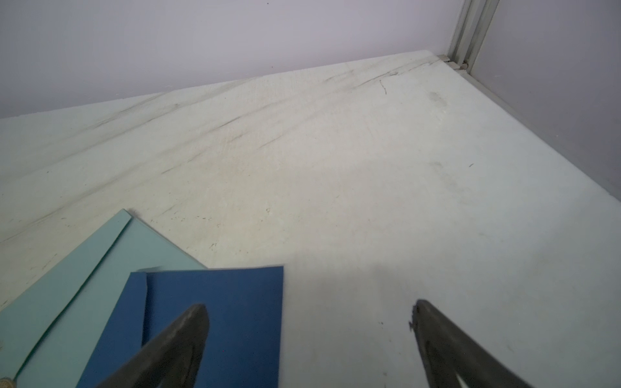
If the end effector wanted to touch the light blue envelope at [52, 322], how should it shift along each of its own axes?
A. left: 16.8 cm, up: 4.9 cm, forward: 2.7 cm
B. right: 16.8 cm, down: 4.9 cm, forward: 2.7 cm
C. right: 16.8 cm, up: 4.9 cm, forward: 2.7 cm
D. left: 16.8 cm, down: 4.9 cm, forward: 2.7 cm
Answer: D. left: 16.8 cm, down: 4.9 cm, forward: 2.7 cm
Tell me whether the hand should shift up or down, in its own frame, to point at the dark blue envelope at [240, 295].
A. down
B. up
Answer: A. down
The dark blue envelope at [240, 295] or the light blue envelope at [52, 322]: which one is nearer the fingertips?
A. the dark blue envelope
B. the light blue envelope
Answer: A. the dark blue envelope
